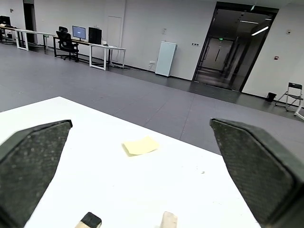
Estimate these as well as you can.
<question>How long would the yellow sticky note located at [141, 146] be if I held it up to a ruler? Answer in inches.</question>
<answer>Judging from the image, the yellow sticky note located at [141, 146] is about 4.2 inches long.</answer>
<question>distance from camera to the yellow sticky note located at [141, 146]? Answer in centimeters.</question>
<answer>The yellow sticky note located at [141, 146] appears at a camera distance of 41.9 centimeters.</answer>
